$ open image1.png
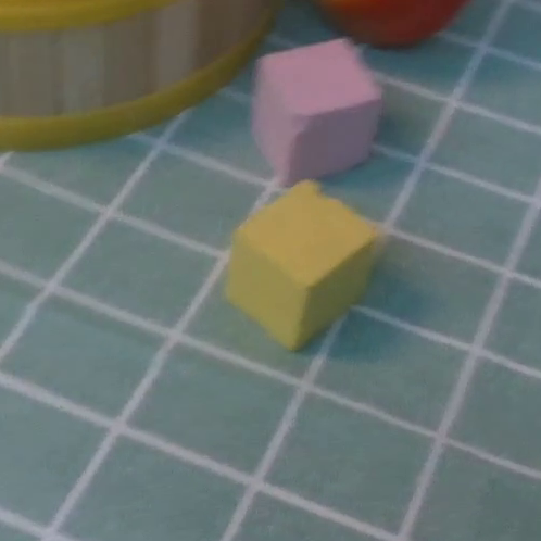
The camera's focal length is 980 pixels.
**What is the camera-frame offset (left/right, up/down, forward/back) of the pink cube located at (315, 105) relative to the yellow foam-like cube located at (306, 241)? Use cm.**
right by 0.5, up by 5.4, forward by 3.7

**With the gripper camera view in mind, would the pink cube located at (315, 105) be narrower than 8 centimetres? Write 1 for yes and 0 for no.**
1

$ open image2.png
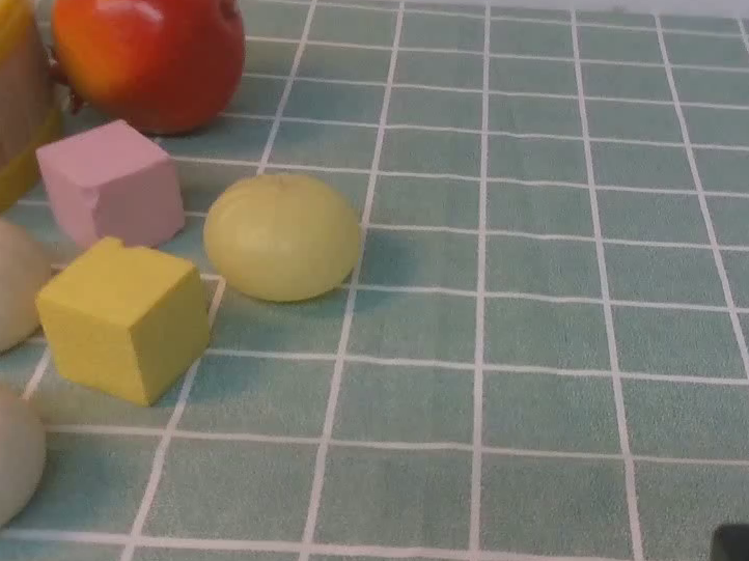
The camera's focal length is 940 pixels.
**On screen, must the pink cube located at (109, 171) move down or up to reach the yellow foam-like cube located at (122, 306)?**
down

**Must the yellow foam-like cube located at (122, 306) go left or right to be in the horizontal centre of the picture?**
right

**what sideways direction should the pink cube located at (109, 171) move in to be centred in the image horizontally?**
right

